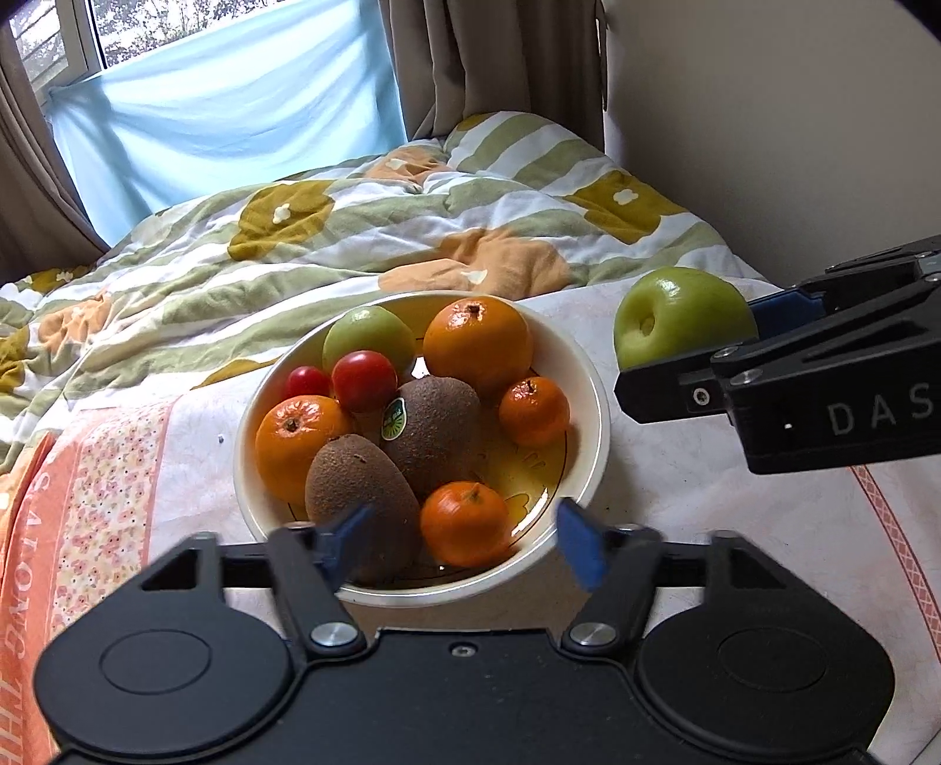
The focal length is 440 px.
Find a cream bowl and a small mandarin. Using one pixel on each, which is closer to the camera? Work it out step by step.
Cream bowl: at (589, 377), depth ≈ 22.8 cm
Small mandarin: at (465, 522), depth ≈ 17.6 cm
Compare the depths: 17.6 < 22.8
Closer to the camera: small mandarin
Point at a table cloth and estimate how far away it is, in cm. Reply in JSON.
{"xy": [706, 518], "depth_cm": 20.4}
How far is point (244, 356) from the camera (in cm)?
61.0
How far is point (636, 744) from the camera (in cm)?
3.9
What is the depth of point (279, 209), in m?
0.811
